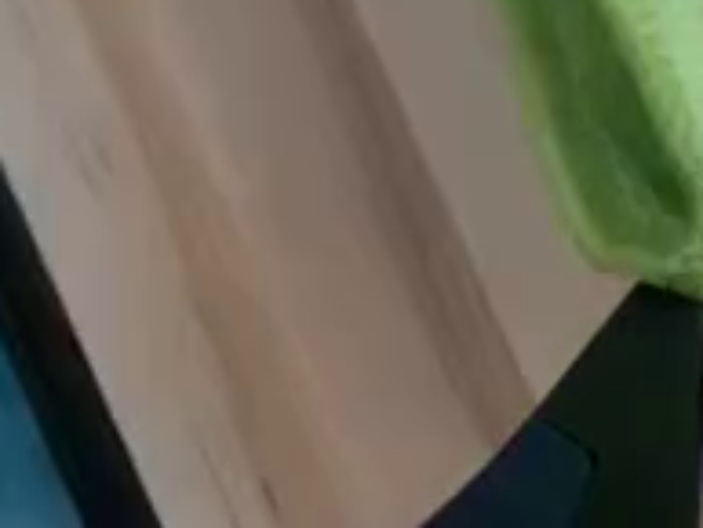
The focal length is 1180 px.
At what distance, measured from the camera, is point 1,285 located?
0.262m

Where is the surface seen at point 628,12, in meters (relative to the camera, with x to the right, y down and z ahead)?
(0.030, -0.028, 0.125)

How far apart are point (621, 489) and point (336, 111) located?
0.466 feet

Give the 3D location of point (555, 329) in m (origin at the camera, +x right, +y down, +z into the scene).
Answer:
(0.033, 0.010, 0.188)

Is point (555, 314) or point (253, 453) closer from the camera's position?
point (555, 314)

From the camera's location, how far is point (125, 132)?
230mm

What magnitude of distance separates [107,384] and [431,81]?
10.2cm

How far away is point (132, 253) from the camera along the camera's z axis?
239 mm

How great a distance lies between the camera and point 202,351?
235 millimetres

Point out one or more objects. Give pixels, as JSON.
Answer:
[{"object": "towel", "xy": [664, 231]}]

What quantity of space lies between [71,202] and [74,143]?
0.040ft

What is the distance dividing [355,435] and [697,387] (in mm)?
144

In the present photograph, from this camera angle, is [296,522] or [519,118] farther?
[296,522]

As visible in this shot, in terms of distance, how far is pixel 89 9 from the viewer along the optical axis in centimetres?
22.7

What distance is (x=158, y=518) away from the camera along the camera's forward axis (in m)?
0.255

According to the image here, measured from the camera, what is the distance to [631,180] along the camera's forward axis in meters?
0.122

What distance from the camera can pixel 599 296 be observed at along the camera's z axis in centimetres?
18.1
